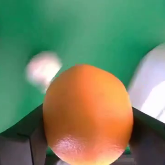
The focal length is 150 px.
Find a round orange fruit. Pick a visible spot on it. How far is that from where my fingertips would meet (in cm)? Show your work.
Where the fingertips would meet: at (90, 108), depth ~ 10.9 cm
Round orange fruit: at (87, 114), depth ~ 7.0 cm
Forward = object depth - fingertip depth = 7.0 - 10.9 = -3.9 cm
Right of the fingertips ~ -0.5 cm
Down from the fingertips ~ -0.4 cm
Straight-line distance = sqrt(forward**2 + right**2 + down**2) = sqrt((-3.9)**2 + (-0.5)**2 + (-0.4)**2) = 4.0 cm
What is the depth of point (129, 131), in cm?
8.1
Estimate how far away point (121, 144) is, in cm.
7.7
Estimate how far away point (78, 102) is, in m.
0.07
